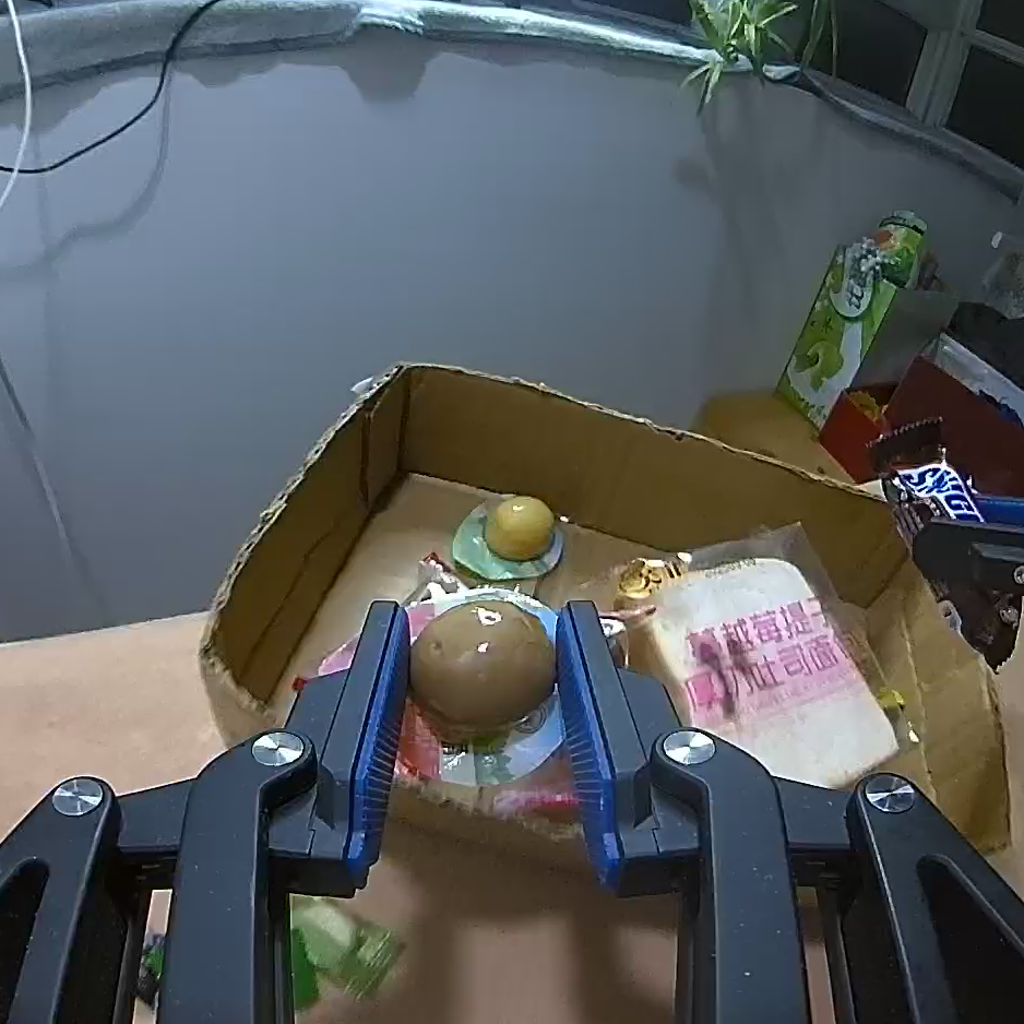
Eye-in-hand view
The brown egg @ 480,661 is roughly 2.6 centimetres across.
Measured from the camera, the bagged bread slice is 21.2 centimetres away.
A straight line from the brown egg @ 480,661 to the bagged bread slice @ 753,661 would be 14.2 centimetres long.
